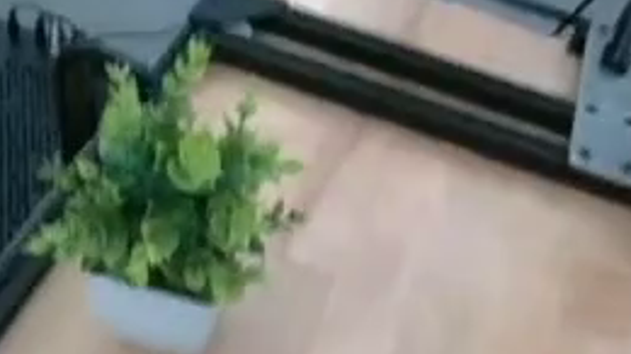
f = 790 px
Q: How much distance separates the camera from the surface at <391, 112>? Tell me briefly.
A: Somewhere near 59.5 centimetres.
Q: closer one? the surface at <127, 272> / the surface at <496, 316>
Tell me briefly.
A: The surface at <127, 272> is in front.
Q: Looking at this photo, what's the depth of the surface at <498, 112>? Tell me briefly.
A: It's roughly 61.7 centimetres from the lens.
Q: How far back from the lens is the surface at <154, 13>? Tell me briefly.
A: That's 210.8 centimetres.
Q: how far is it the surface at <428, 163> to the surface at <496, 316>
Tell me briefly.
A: 13.1 centimetres or so.
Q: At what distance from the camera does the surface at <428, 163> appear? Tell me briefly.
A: I'd say 57.3 centimetres.
